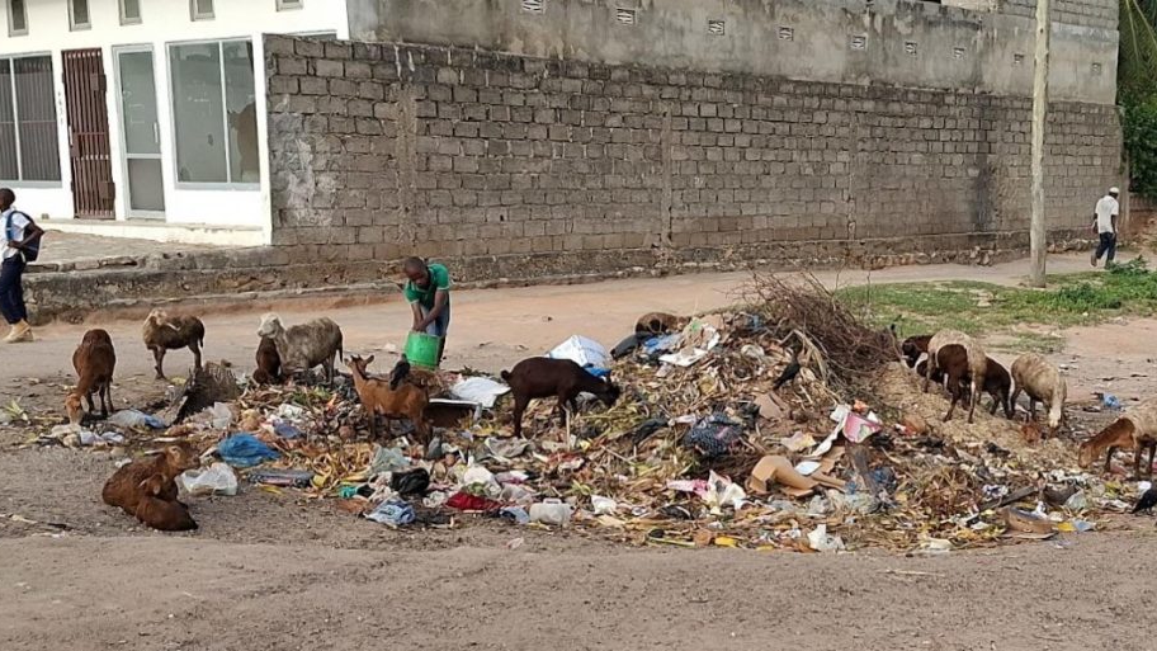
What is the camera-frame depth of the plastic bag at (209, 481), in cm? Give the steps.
Edge pixels: (179, 480), (238, 478)
True size across the line of sight ≈ 30.5 cm
Apparent size = √((238 − 179)² + (480 − 478)²) = 59 px
Focal length ≈ 1200 px
Distance = focal length × true size / apparent size = 1200 × 30.5 / 59 = 620.3 cm
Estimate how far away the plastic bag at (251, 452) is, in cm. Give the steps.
Edge pixels: (215, 451), (278, 451)
True size across the line of sight ≈ 36.2 cm
Apparent size = 278 − 215 = 63 px
Distance = focal length × true size / apparent size = 1200 × 36.2 / 63 = 689.5 cm
